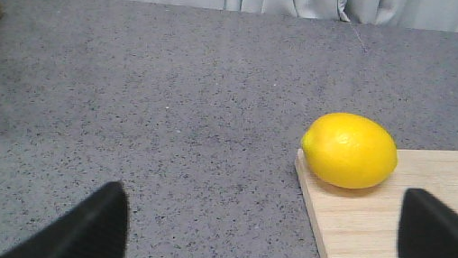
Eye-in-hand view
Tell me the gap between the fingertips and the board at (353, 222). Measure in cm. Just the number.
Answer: 27.6
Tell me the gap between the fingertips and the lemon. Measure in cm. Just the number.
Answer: 25.3
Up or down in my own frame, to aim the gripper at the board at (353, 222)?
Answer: down
